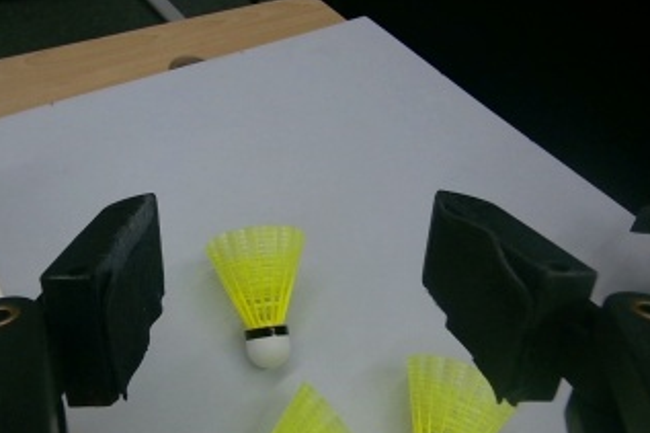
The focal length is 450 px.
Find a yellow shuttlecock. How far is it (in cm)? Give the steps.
Location: (253, 253)
Endpoints: (255, 226), (255, 362)
Apparent span = 362 - 226 = 136 px
Physical span ≈ 8.1 cm
Depth = focal length * physical span / apparent span = 450 * 8.1 / 136 = 26.8 cm
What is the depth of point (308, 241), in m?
0.343
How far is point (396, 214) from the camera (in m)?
0.380
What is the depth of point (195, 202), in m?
0.343
